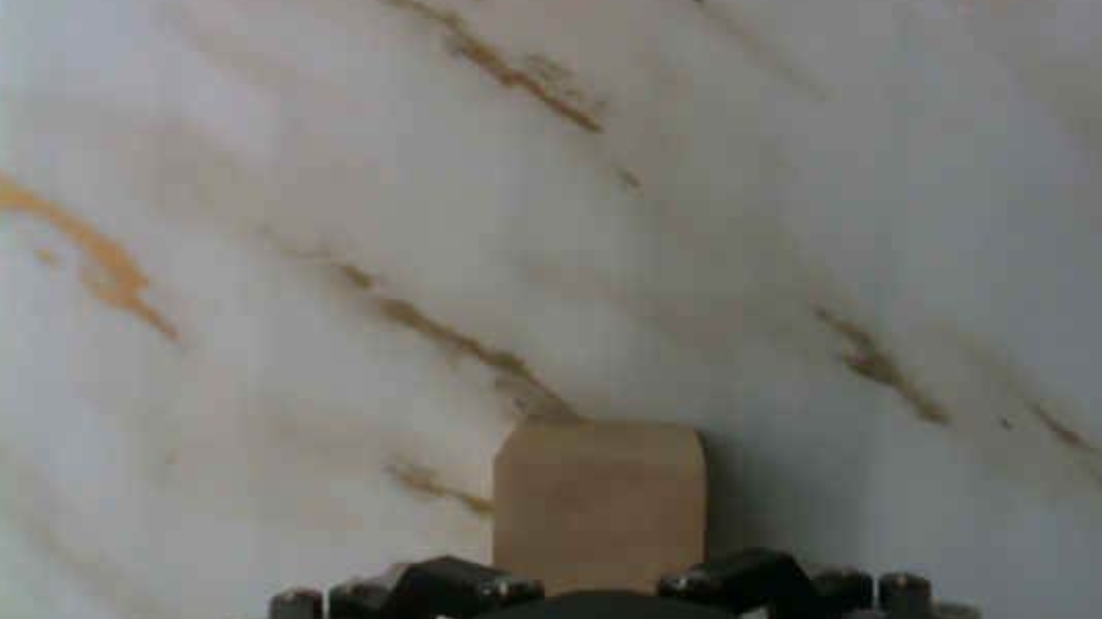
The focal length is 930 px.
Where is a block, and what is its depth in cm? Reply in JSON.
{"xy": [599, 496], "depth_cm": 24.5}
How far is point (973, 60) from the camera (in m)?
0.30
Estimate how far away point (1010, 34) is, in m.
0.30
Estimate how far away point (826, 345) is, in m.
0.31
